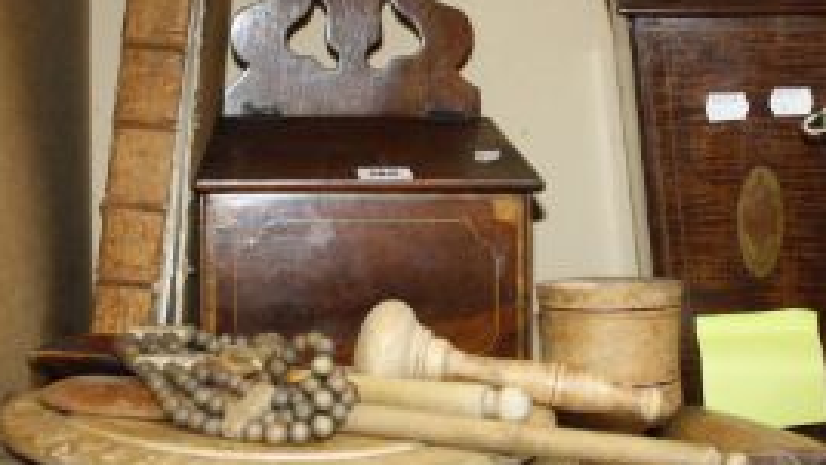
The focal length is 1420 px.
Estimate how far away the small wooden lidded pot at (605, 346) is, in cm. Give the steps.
Opposite edges: (538, 346), (683, 346)
Actual size ~ 10.9 cm
Size in pixels = 683 - 538 = 145 px
Depth = focal length * actual size / size in pixels = 1420 * 10.9 / 145 = 106.7 cm
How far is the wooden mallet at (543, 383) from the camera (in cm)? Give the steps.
Opposite edges: (354, 345), (675, 407)
Actual size ~ 19.8 cm
Size in pixels = sqrt((675 - 354)**2 + (407 - 345)**2) = 327 px
Depth = focal length * actual size / size in pixels = 1420 * 19.8 / 327 = 86.0 cm
